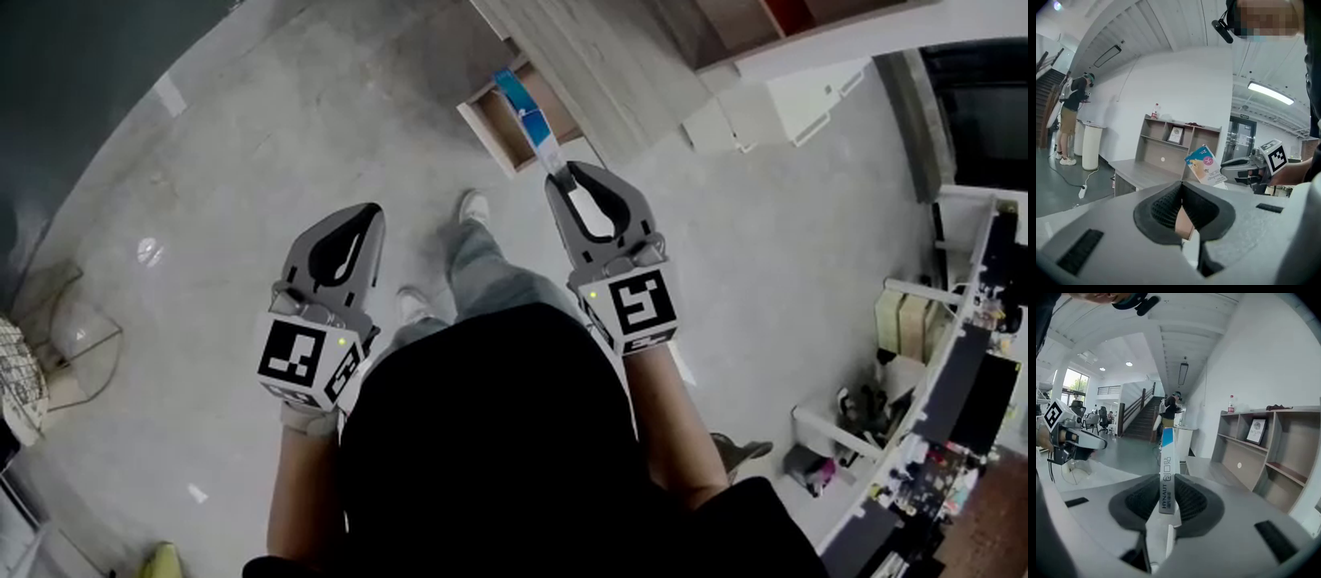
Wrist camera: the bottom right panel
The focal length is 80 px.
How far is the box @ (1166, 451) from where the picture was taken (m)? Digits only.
0.13

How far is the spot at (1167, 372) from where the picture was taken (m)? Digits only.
2.45

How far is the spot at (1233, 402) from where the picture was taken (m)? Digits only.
0.79

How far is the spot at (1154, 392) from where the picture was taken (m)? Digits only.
5.29

